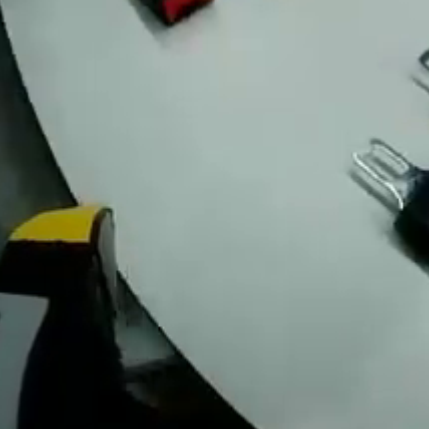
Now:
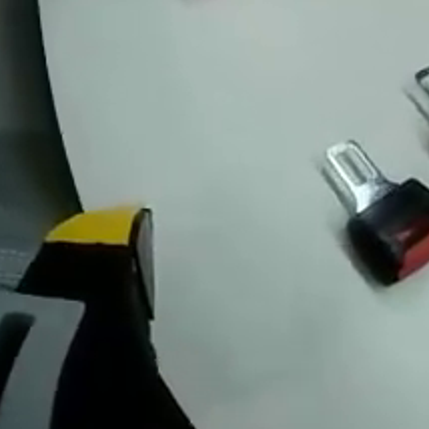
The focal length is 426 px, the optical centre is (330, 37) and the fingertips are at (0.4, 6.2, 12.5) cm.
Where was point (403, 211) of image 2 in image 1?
out of view
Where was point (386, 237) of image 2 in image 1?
out of view
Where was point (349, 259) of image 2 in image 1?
[404, 254]
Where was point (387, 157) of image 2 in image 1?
[413, 146]
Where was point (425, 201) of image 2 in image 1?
out of view
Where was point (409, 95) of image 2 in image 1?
[418, 80]
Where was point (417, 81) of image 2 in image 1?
[422, 65]
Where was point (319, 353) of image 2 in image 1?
[396, 353]
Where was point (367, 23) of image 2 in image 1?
[356, 22]
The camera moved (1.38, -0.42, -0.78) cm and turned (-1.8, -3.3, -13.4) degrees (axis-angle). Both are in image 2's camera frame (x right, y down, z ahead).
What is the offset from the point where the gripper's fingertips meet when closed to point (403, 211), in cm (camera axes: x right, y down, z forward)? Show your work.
In image 1: out of view, so can't triangulate
Estimated depth ≈ 22.0 cm
Right of the camera ≈ 4.1 cm
Down from the camera ≈ 9.7 cm
From the fingertips = (right, down, depth) - fingertips = (4.1, 9.7, 22.0) - (0.4, 6.2, 12.5) = (3.7, 3.5, 9.5) cm
Between the fingers? no
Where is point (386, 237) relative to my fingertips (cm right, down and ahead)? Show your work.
In image 1: out of view, so can't triangulate
Estimated depth ≈ 21.0 cm
Right of the camera ≈ 3.0 cm
Down from the camera ≈ 10.8 cm
From the fingertips = (right, down, depth) - fingertips = (3.0, 10.8, 21.0) - (0.4, 6.2, 12.5) = (2.6, 4.6, 8.5) cm
Between the fingers? no
